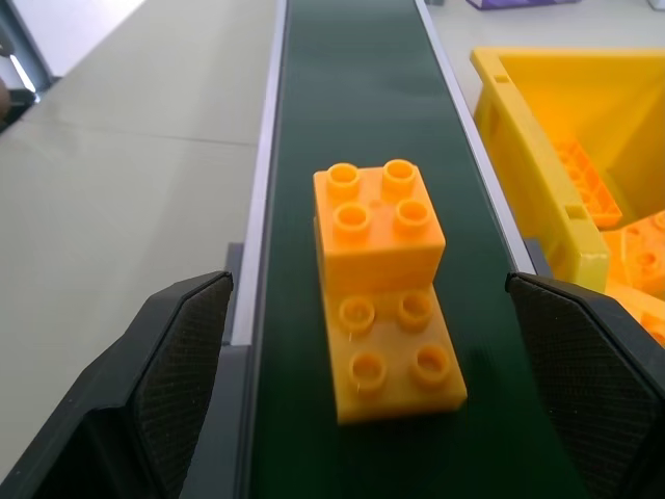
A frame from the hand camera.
point (582, 397) vs point (467, 399) farther = point (467, 399)
nearer the camera, point (228, 167) or point (303, 295) = point (303, 295)
Euclidean distance point (143, 215) to point (303, 295) (inches) = 6.2
camera depth of point (299, 386) (inches) = 4.1
